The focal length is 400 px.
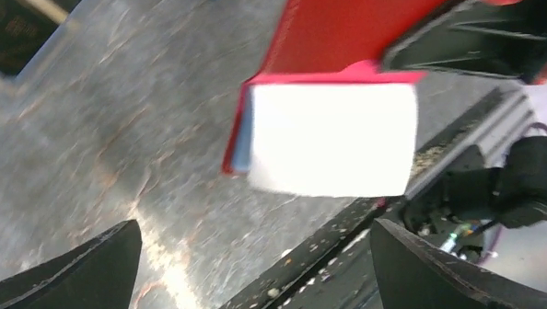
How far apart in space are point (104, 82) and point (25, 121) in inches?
2.51

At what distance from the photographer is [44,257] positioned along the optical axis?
26.0cm

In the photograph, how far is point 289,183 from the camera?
21.4 cm

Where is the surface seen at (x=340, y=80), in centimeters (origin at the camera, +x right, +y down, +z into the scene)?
(3.3, -3.7, 20.3)

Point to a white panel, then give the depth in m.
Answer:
(333,138), 0.209 m

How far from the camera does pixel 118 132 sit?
11.99 inches

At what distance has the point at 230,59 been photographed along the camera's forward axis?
37.4cm

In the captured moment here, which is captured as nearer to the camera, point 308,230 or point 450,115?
point 308,230

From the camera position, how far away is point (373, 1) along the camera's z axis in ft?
0.544

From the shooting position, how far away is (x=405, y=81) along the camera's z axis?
0.720 feet

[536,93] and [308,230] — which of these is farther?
[536,93]

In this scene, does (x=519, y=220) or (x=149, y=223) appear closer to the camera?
(x=149, y=223)

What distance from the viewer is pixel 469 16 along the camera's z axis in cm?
19.0

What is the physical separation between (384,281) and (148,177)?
8.86 inches

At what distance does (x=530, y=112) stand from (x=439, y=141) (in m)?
0.278

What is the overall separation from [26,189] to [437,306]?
0.876 ft

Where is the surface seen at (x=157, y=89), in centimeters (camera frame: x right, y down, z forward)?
(-9.6, -5.3, 32.9)

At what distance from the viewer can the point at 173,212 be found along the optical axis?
1.038ft
